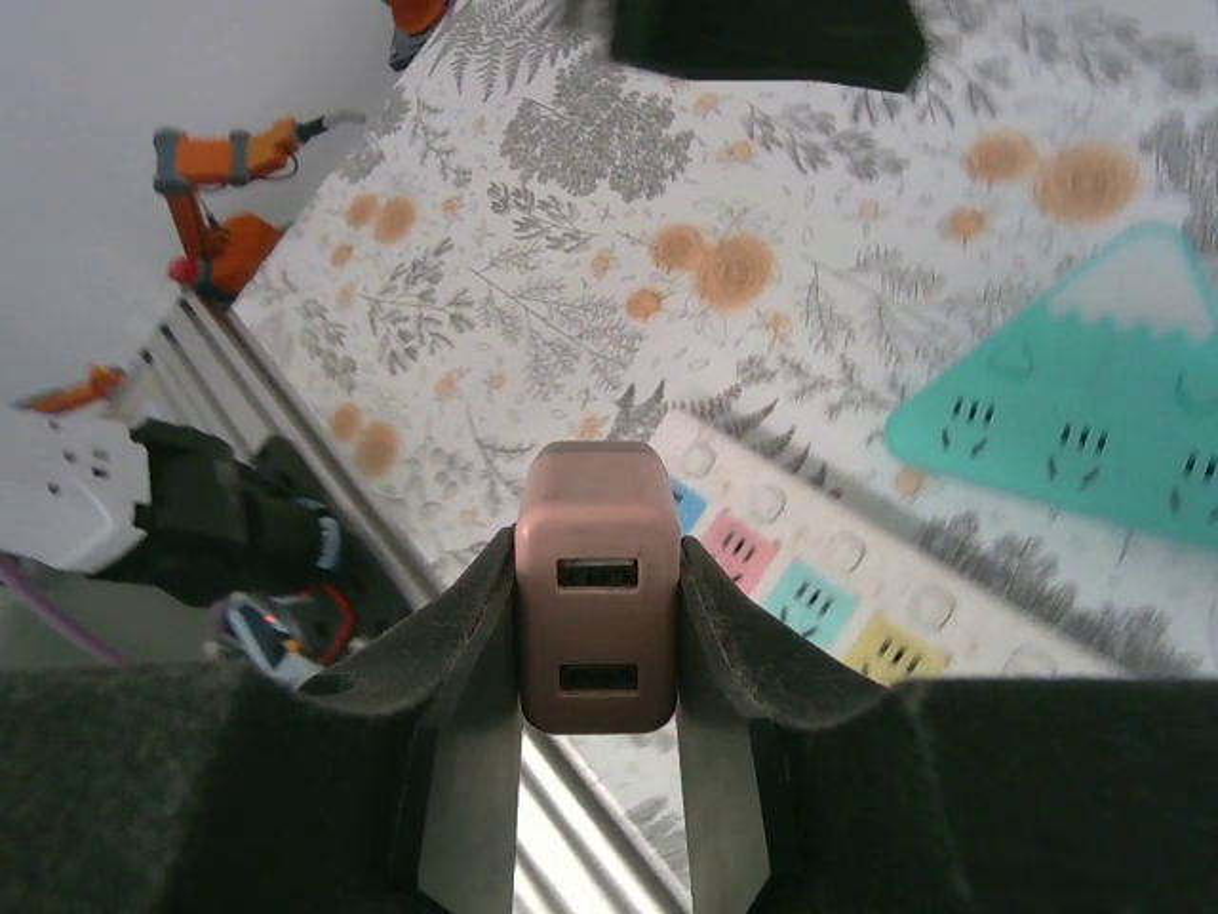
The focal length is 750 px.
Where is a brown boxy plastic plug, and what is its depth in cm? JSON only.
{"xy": [598, 532], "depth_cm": 12.1}
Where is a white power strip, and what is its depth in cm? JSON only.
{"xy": [872, 600], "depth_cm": 32.0}
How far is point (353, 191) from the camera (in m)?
0.601
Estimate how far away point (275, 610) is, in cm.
50.5
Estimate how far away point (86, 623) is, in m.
0.620
